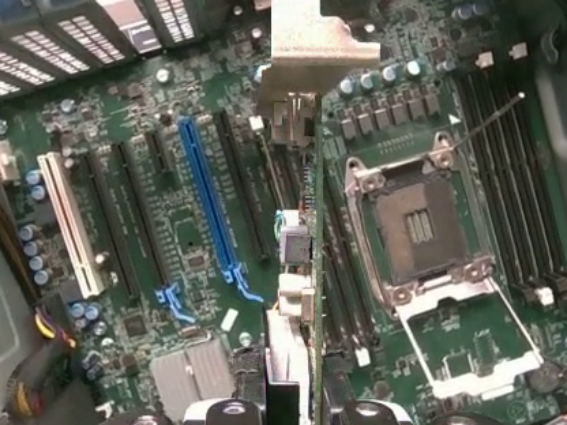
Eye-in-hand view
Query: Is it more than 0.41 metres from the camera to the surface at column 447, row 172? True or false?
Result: false
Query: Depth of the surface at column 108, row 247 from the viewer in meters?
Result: 0.314 metres
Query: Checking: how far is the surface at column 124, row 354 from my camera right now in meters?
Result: 0.320 metres
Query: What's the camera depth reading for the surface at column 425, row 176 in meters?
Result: 0.327 metres
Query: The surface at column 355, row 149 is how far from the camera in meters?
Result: 0.323 metres
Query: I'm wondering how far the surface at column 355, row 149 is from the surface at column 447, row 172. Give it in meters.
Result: 0.058 metres
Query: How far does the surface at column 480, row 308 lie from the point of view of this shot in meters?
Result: 0.337 metres
